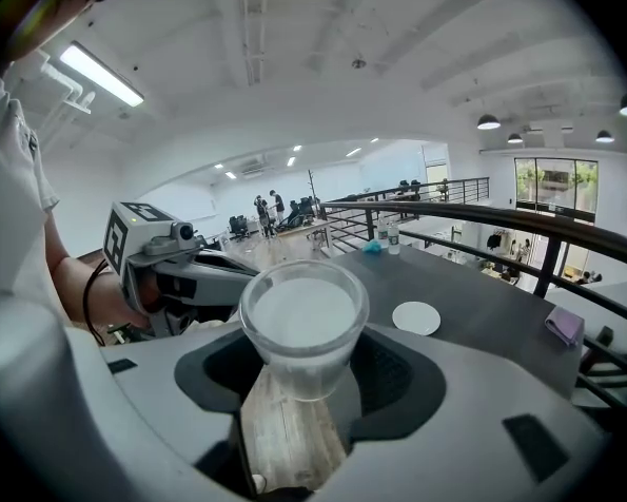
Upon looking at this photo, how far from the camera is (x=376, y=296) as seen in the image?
622 millimetres

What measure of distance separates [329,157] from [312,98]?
13.781ft

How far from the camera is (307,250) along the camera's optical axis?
3948 mm

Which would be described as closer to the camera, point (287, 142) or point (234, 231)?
point (287, 142)

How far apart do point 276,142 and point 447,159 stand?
558.5 cm

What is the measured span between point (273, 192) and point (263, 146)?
142.88 inches

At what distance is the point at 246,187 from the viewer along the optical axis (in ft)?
21.369

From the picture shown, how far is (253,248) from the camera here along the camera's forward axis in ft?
17.040

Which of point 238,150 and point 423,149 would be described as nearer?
point 238,150

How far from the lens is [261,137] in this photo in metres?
2.352

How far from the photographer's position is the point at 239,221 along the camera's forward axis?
22.720 ft

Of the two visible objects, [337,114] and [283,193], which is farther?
[283,193]

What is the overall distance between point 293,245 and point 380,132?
3668 millimetres

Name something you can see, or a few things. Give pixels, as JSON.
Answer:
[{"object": "clear cup", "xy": [302, 320]}]

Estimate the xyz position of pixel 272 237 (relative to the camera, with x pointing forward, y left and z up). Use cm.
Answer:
(592.9, 156.8, 49.9)

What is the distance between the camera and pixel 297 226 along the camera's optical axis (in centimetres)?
254.4

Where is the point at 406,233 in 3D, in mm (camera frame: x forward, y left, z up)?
(1126, -717, 130)

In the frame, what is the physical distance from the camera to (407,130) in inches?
119.21
